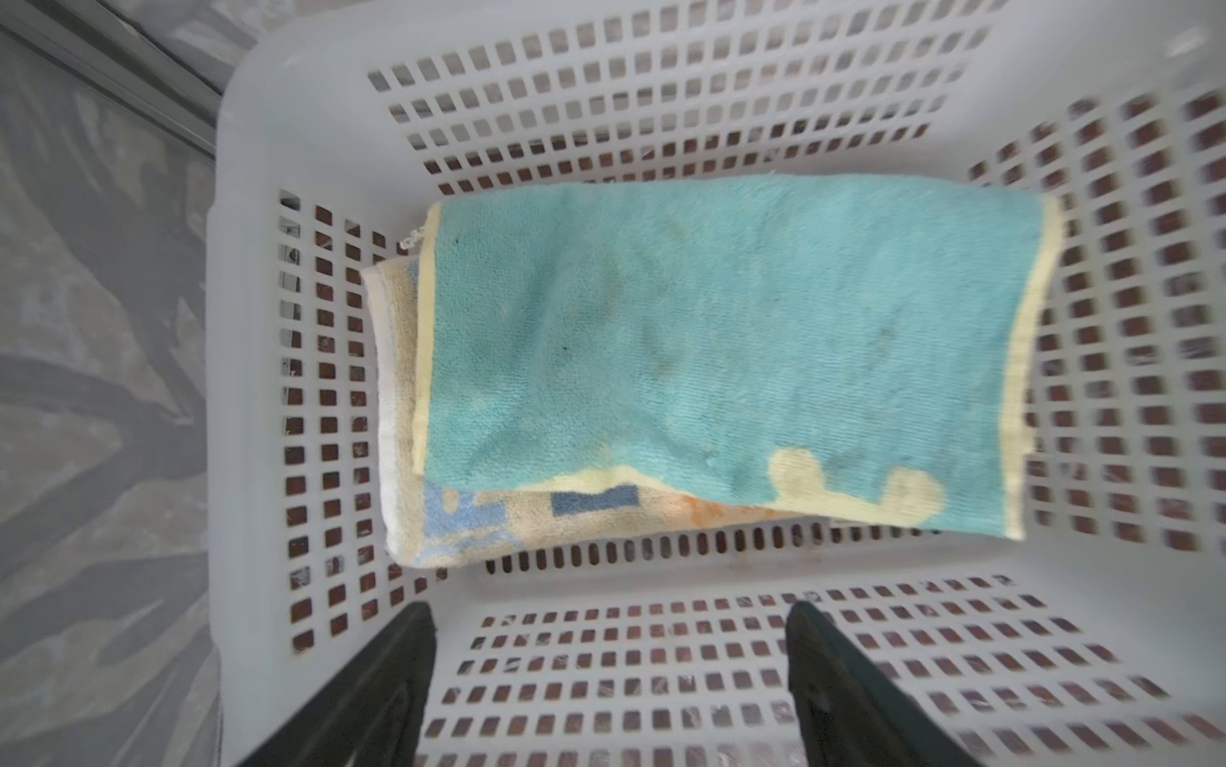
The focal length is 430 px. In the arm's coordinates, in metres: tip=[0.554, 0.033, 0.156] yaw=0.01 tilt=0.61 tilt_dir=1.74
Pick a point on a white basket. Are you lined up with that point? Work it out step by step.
White basket: at (265, 133)
Where the gripper would land if lowered straight down: (632, 534)
Error right in the image ≈ -0.130 m
Error up in the image ≈ 0.146 m
Image right, in the arm's axes = (cos(yaw), sin(yaw)) = (cos(0.01), sin(0.01)) = (1.000, 0.010)
Image up, in the arm's axes = (-sin(yaw), cos(yaw)) = (-0.010, 1.000)
Move = error right × image right + error up × image up = -0.130 × (1.000, 0.010) + 0.146 × (-0.010, 1.000) = (-0.131, 0.145) m
Goal = tip + move = (0.554, 0.033) + (-0.131, 0.145) = (0.423, 0.178) m
Distance to move = √((-0.131)² + 0.145²) = 0.195 m
Lined up (within 0.02 m)? 0.195 ≥ 0.02, so no
